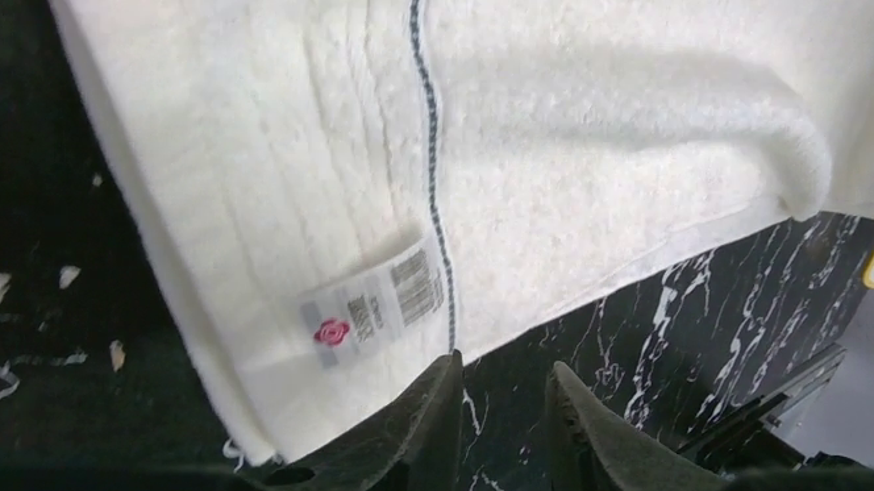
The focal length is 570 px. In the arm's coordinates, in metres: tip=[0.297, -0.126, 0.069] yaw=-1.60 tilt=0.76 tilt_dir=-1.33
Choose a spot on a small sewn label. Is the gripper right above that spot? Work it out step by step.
Small sewn label: at (357, 312)
Spot straight below the gripper: (418, 299)
Offset right in the picture ≈ -0.019 m
Offset up in the picture ≈ 0.006 m, ignoring height (the point only appears below the landing spot because of the viewpoint)
Picture right, in the arm's axes = (cos(yaw), sin(yaw)) = (cos(-1.60), sin(-1.60)) = (-0.029, -1.000)
Picture up, in the arm's axes = (-sin(yaw), cos(yaw)) = (1.000, -0.029)
Move = offset right × picture right + offset up × picture up = -0.019 × (-0.029, -1.000) + 0.006 × (1.000, -0.029) = (0.007, 0.019) m
Goal = tip + move = (0.297, -0.126) + (0.007, 0.019) = (0.304, -0.107) m
Length of the move = √(0.007² + 0.019²) = 0.02025 m
Lined up (within 0.02 m)? 0.02025 ≥ 0.02, so no
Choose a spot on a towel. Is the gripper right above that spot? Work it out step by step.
Towel: at (419, 152)
Spot straight below the gripper: (418, 299)
Offset right in the picture ≈ 0.014 m
Offset up in the picture ≈ 0.039 m
Picture right, in the arm's axes = (cos(yaw), sin(yaw)) = (cos(-1.60), sin(-1.60)) = (-0.029, -1.000)
Picture up, in the arm's axes = (-sin(yaw), cos(yaw)) = (1.000, -0.029)
Move = offset right × picture right + offset up × picture up = 0.014 × (-0.029, -1.000) + 0.039 × (1.000, -0.029) = (0.039, -0.015) m
Goal = tip + move = (0.297, -0.126) + (0.039, -0.015) = (0.336, -0.141) m
Length of the move = √(0.039² + (-0.015)²) = 0.042 m
Lined up (within 0.02 m)? 0.042 ≥ 0.02, so no
